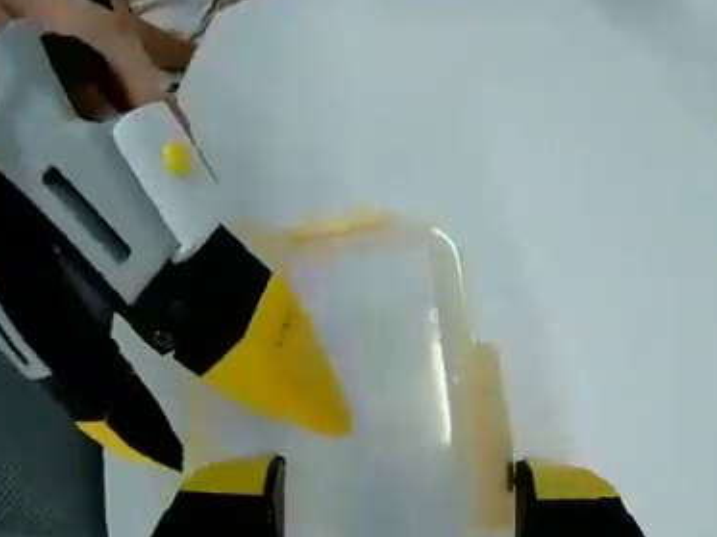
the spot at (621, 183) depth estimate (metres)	0.22
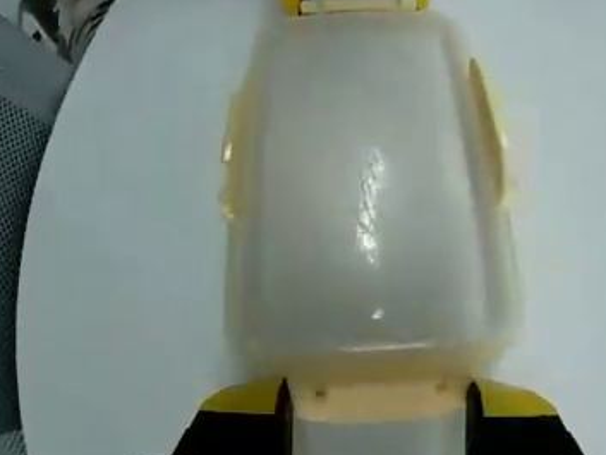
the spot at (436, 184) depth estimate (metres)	0.14
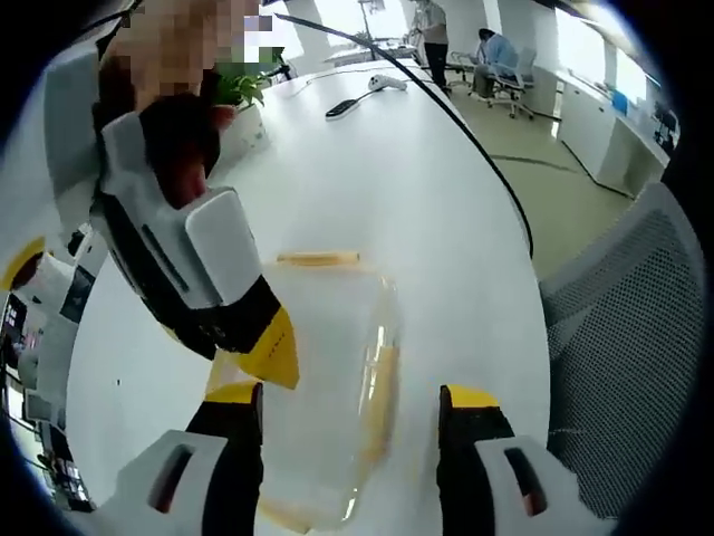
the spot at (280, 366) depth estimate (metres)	0.09
